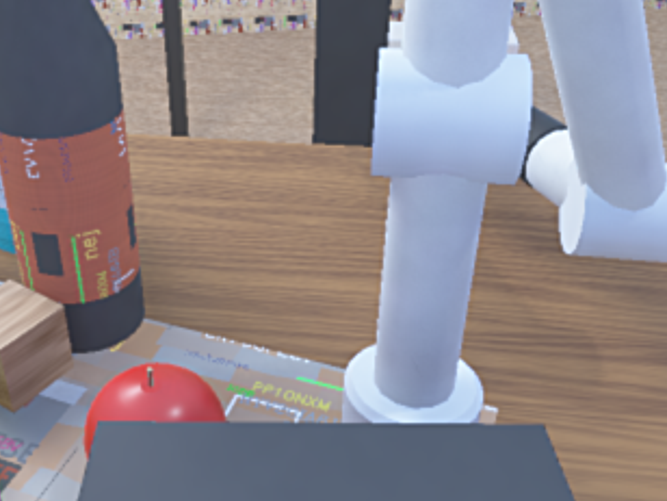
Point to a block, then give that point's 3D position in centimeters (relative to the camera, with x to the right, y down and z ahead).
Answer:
(11, 343), at (-17.9, 5.2, 41.6)

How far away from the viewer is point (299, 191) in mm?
669

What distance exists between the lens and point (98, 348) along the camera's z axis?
482 millimetres

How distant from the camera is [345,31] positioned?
1757 millimetres

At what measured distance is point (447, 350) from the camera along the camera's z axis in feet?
1.290

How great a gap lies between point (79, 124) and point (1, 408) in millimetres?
174

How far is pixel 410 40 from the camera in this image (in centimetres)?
32.0

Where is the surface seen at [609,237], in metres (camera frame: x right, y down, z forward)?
(0.148, -0.008, 0.439)

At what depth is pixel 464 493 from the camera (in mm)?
298

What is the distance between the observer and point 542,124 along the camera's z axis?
513mm

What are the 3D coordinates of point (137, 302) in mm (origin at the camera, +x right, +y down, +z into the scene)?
(-128, 34, 496)

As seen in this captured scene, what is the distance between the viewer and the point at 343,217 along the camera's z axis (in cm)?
63.5
